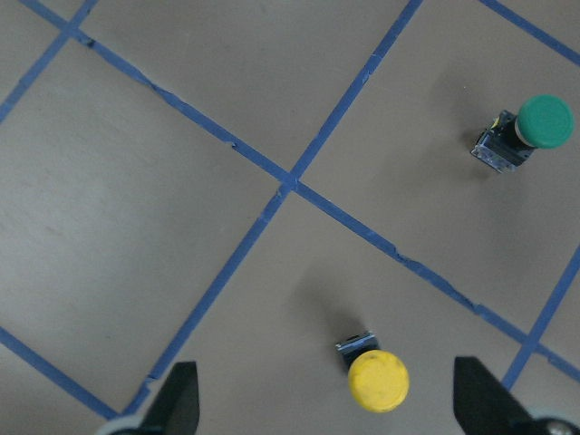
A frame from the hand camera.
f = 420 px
Question: Less than 30 centimetres from the camera: is that where point 442,111 is?
Answer: No

Question: Depth to point 35,291, please. Report lengths in centimetres. Reply in plain English.
Answer: 35 centimetres, roughly.

Question: dist point 35,291 to point 453,155, in centimetres? Reply in plain English.
Answer: The distance is about 37 centimetres.

Question: is the camera less than 20 centimetres away from point 234,366
Answer: No

Question: Quick check: how far is point 63,229 from point 236,235, in centimetres? Reply in plain English.
Answer: Roughly 15 centimetres.

Question: how far away is point 236,235 from the camera in this shot
Report lengths in centimetres. Reply in plain English.
Answer: Estimated at 35 centimetres.

